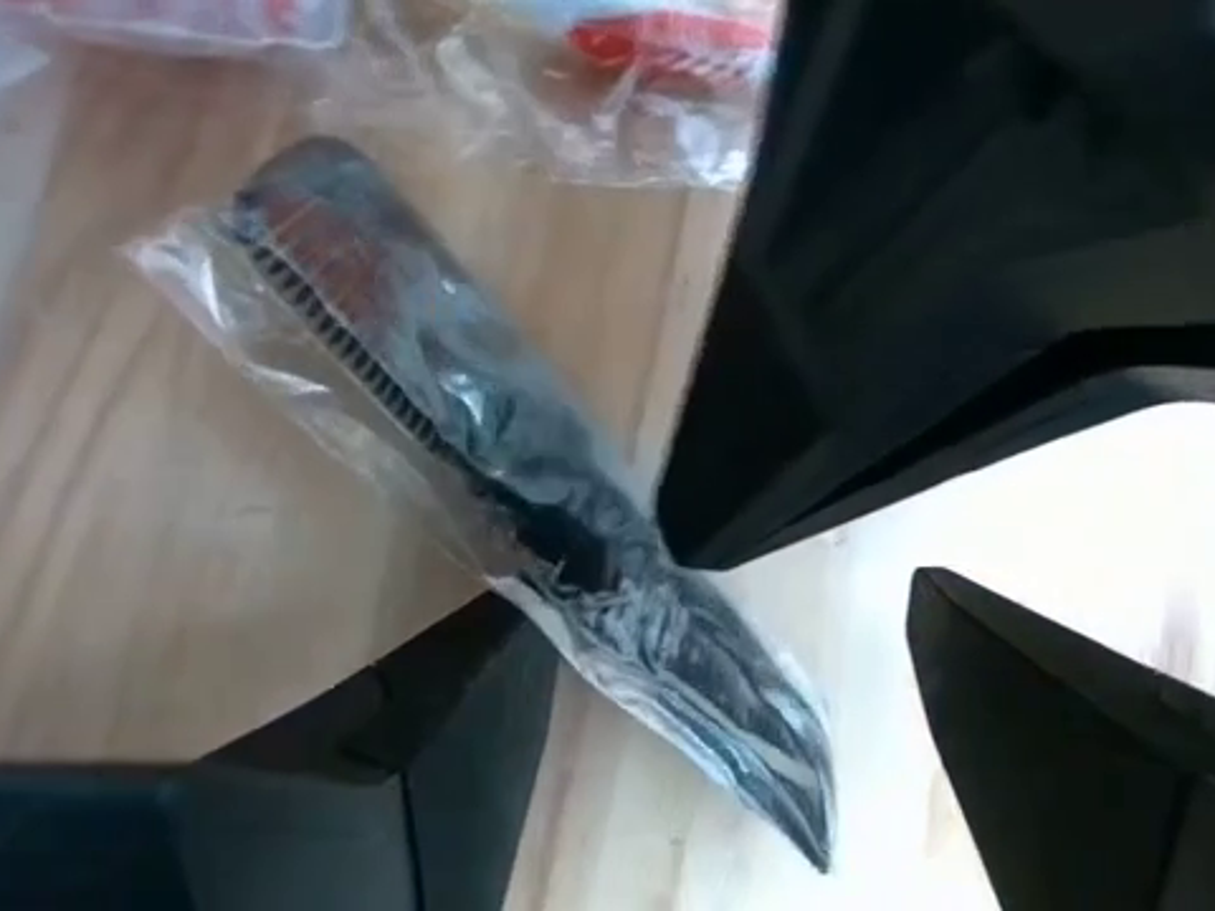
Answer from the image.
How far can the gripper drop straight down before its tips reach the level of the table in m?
0.023 m.
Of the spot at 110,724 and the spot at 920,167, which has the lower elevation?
The spot at 110,724.
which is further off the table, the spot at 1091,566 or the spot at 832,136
The spot at 832,136.
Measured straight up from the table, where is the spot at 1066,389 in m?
0.063 m.
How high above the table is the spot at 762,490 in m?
0.038 m.
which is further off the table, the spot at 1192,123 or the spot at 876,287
The spot at 1192,123.
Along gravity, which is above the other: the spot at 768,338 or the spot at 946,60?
The spot at 946,60.
